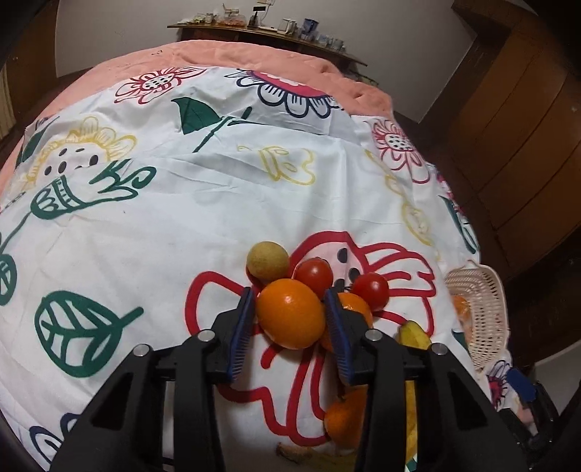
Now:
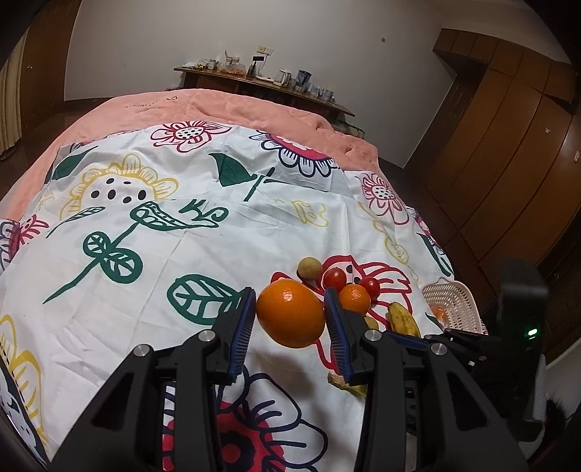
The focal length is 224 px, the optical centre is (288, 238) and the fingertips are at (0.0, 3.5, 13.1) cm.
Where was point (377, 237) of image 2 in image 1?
[391, 201]
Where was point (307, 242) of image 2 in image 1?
[273, 211]
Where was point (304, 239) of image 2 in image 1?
[270, 206]
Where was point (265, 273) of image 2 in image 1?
[181, 276]
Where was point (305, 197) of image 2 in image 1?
[284, 141]
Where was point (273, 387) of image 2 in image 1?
out of view
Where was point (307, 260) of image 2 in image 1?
[260, 250]
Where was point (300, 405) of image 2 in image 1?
out of view
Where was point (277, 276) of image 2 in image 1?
[203, 280]
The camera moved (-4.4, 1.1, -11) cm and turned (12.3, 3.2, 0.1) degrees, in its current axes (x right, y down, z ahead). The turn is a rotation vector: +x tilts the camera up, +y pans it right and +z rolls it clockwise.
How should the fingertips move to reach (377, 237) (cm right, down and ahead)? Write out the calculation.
In image 1: (391, 201)
Lens distortion: too large to triangulate
Depth ≈ 33.6 cm
Right of the camera ≈ 14.1 cm
Down from the camera ≈ -0.2 cm
Offset = (right, down, depth) - fingertips = (14.1, -0.2, 33.6) - (0.0, 3.5, 13.1) = (14.1, -3.7, 20.5) cm
If I closed now, would that point be between the fingertips? no
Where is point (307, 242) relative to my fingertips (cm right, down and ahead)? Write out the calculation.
In image 1: (273, 211)
Lens distortion: small
Corrected for the turn = (273, 211) rotated by (-12.3, -3.2, -0.1) degrees = (260, 259)
Shift in x = 260 - 307 = -47 px
Pixels from centre = 260 - 288 = -28 px
Depth = (focal length · move right - pixels from centre · move ahead) / shift = (224 · (-4.4) - (-28) · (-11)) / (-47) = (-985.6 - 308) / (-47) = -1293.6 / (-47) = 27.5 cm
Right of the camera = (x - centre x) · depth / focal length = (307 - 288) · 27.5 / 224 = 2.3 cm
Down from the camera = (y - centre y) · depth / focal length = (242 - 238) · 27.5 / 224 = 0.5 cm
Offset = (right, down, depth) - fingertips = (2.3, 0.5, 27.5) - (0.0, 3.5, 13.1) = (2.3, -3.0, 14.4) cm
If I closed now, would that point be between the fingertips? no
